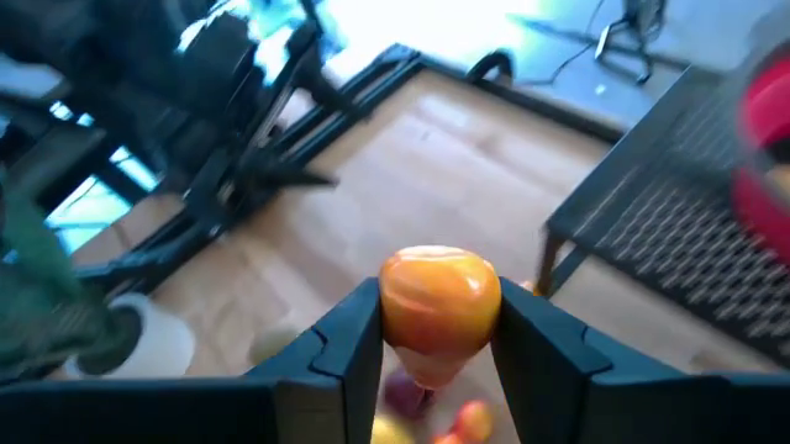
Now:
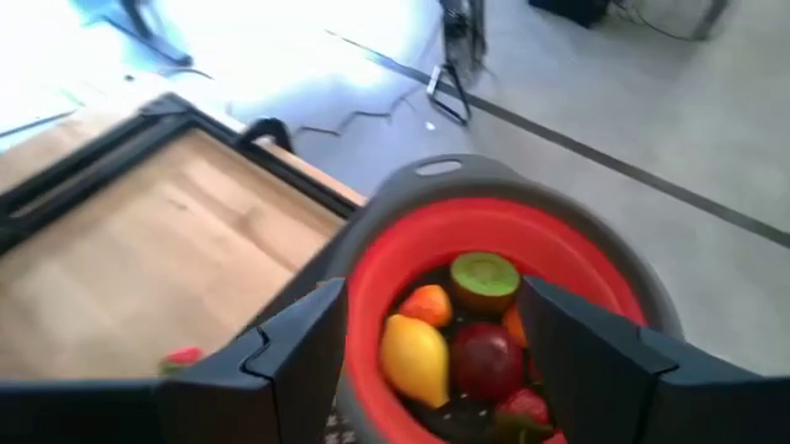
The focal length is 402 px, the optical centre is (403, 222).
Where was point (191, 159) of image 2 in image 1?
[425, 96]
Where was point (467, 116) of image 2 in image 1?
[646, 75]
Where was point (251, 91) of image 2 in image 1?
hidden
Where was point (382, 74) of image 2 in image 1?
[543, 44]
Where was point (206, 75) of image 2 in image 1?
hidden
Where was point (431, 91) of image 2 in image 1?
[597, 55]
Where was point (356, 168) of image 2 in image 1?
hidden
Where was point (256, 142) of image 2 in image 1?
[487, 75]
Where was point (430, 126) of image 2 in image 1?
[600, 89]
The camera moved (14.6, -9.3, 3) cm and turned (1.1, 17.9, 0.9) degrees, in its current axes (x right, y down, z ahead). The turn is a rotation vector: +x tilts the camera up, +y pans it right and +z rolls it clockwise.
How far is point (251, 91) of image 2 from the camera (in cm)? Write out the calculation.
Match in image 1: hidden, so can't triangulate
Estimated depth: about 203.3 cm
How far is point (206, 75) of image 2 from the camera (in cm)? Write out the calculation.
Match in image 1: hidden, so can't triangulate
Estimated depth: about 210.6 cm
